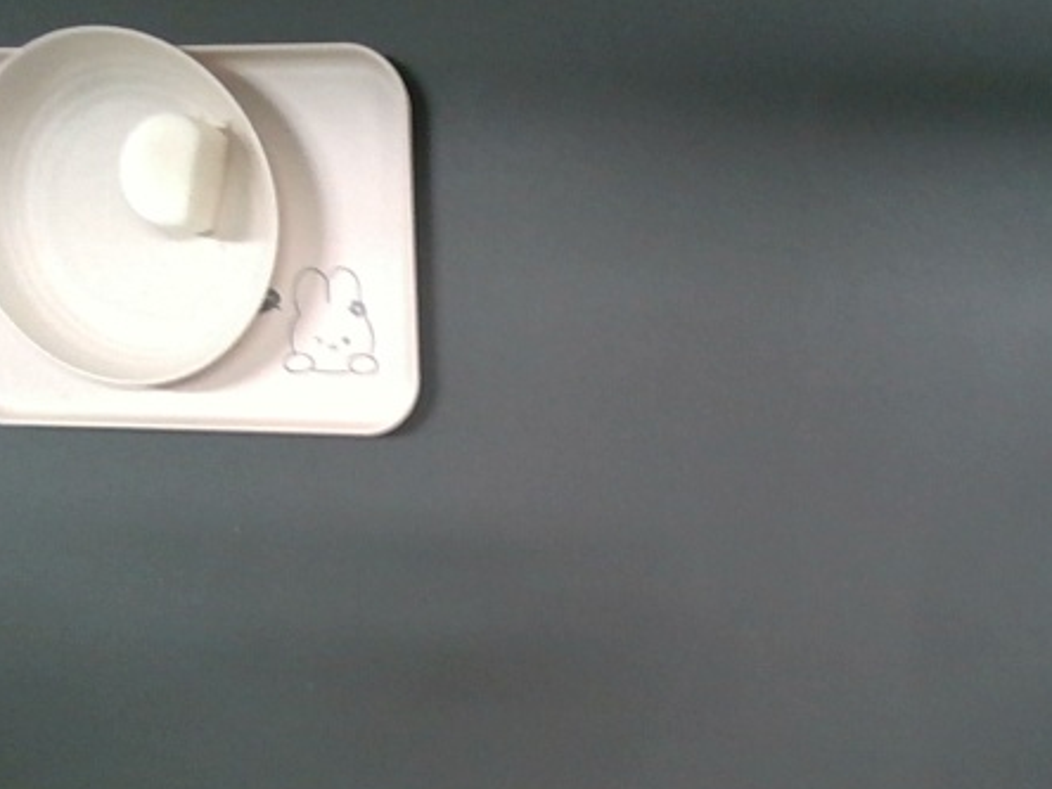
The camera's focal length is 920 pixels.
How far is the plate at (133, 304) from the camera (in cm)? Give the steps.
Physical size ~ 20.1 cm
Edge pixels: (46, 352), (192, 60)
Size in pixels = sqrt((192 - 46)**2 + (352 - 60)**2) = 326 px
Distance from the camera = focal length * physical size / size in pixels = 920 * 20.1 / 326 = 56.7 cm
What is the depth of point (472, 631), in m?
0.584
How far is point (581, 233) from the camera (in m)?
0.531
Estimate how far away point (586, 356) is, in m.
0.544
